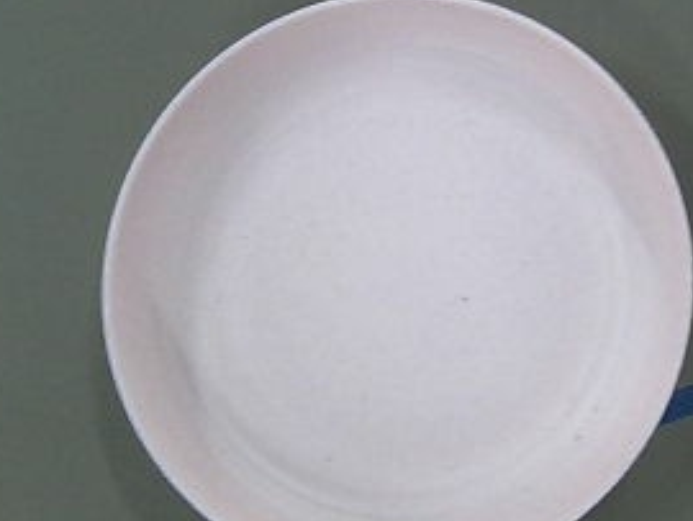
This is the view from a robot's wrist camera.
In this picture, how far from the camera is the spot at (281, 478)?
16.6 in, roughly.
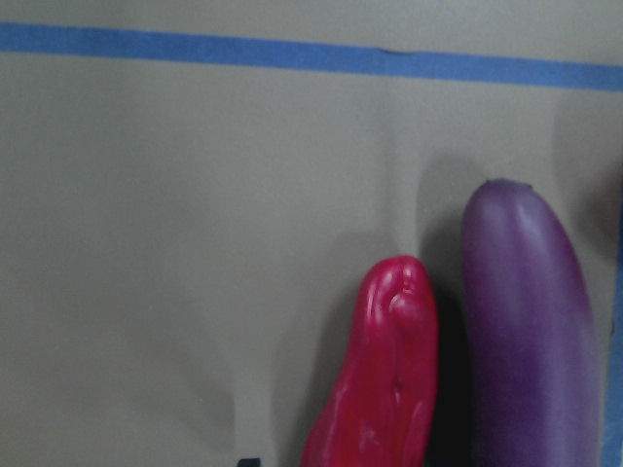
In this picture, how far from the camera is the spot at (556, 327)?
5.5 in, roughly.
